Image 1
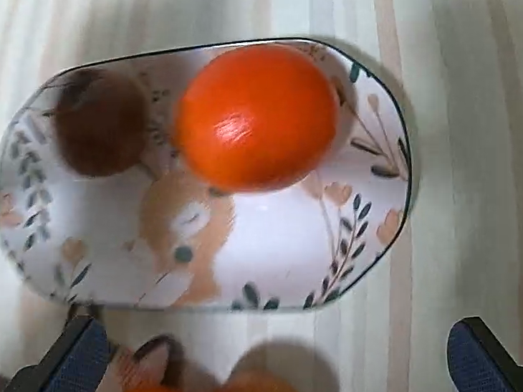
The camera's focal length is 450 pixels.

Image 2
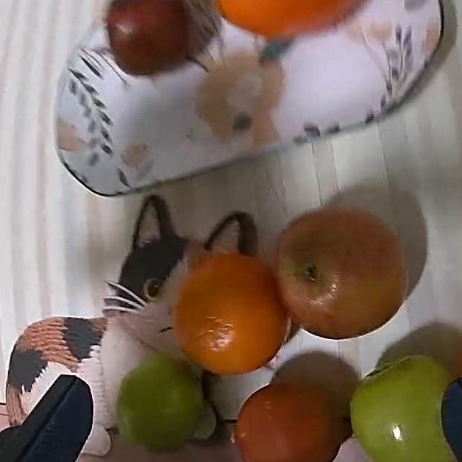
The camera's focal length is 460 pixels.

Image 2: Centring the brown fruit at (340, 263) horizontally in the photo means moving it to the left.
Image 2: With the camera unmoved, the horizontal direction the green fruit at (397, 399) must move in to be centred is left.
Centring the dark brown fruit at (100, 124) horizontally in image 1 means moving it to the right.
